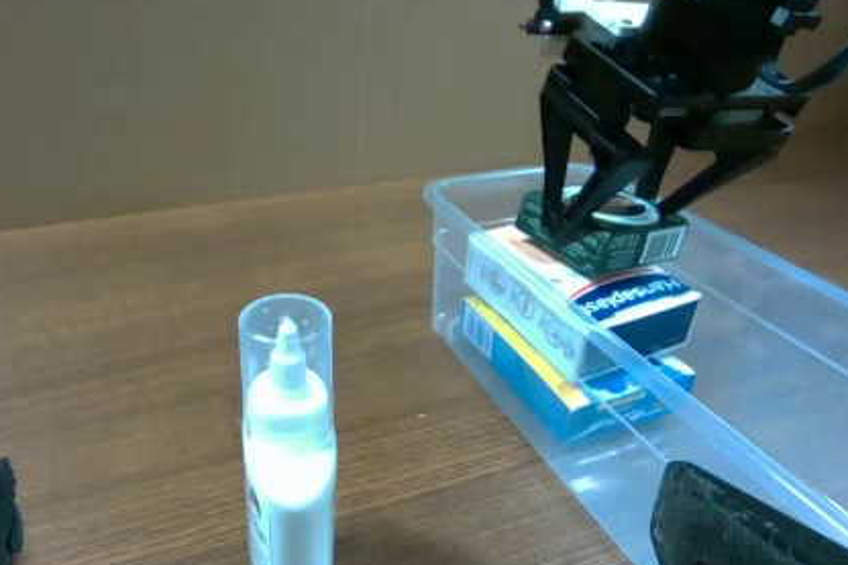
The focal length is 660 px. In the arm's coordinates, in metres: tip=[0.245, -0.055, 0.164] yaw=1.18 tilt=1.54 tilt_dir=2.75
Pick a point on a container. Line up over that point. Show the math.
Container: at (834, 413)
Where the gripper would land: below the image
Offset right in the image ≈ 0.286 m
Offset up in the image ≈ 0.226 m
Image right, in the arm's axes = (cos(yaw), sin(yaw)) = (cos(1.18), sin(1.18)) = (0.381, 0.925)
Image up, in the arm's axes = (-sin(yaw), cos(yaw)) = (-0.925, 0.381)
Move = offset right · image right + offset up · image up = 0.286 · (0.381, 0.925) + 0.226 · (-0.925, 0.381) = (-0.100, 0.351) m
Target = tip + move = (0.245, -0.055) + (-0.100, 0.351) = (0.145, 0.296) m
Length of the move = √((-0.100)² + 0.351²) = 0.365 m
Lined up to begin with (within 0.02 m)? 0.365 ≥ 0.02, so no
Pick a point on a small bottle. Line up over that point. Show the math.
Small bottle: at (290, 351)
Where the gripper would land: below the image
Offset right in the image ≈ -0.014 m
Offset up in the image ≈ 0.088 m
Image right, in the arm's axes = (cos(yaw), sin(yaw)) = (cos(1.18), sin(1.18)) = (0.381, 0.925)
Image up, in the arm's axes = (-sin(yaw), cos(yaw)) = (-0.925, 0.381)
Move = offset right · image right + offset up · image up = -0.014 · (0.381, 0.925) + 0.088 · (-0.925, 0.381) = (-0.087, 0.021) m
Target = tip + move = (0.245, -0.055) + (-0.087, 0.021) = (0.158, -0.034) m
Length of the move = √((-0.087)² + 0.021²) = 0.089 m
Lined up to begin with (within 0.02 m)? 0.089 ≥ 0.02, so no
